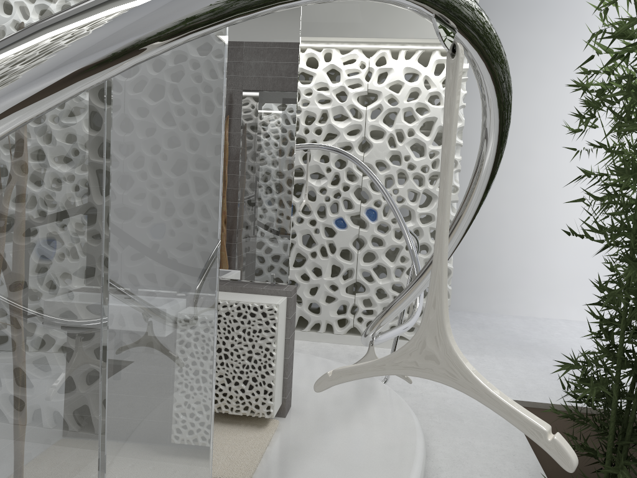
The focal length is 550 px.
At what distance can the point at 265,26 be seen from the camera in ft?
11.6

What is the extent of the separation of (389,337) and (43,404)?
234 cm

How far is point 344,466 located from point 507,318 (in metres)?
5.26

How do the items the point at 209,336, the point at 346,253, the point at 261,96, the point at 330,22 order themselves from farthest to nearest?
the point at 346,253
the point at 330,22
the point at 261,96
the point at 209,336

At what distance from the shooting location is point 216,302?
2.02 meters

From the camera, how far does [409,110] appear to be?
5.69m

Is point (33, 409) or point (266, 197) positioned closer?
point (33, 409)

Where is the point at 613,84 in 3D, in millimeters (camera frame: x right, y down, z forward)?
(1929, -1012, 3613)

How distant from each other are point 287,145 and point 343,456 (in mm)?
1930

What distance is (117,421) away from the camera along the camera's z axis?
1.32m

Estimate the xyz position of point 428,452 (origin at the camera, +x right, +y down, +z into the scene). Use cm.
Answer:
(71, 138, 358)

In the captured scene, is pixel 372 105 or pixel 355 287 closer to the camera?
pixel 372 105

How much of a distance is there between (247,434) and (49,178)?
247 centimetres

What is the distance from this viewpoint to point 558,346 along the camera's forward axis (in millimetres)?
6341

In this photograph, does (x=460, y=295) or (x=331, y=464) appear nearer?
(x=331, y=464)

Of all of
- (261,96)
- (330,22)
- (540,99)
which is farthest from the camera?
(540,99)

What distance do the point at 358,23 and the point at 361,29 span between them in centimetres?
7

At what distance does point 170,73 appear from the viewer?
1.49 meters

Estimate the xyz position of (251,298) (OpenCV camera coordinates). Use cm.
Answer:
(-42, 37, 344)

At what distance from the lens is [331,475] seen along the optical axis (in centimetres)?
293

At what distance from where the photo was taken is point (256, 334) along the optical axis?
10.9 feet

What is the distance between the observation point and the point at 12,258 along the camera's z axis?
50.0 inches

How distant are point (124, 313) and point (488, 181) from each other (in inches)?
37.7
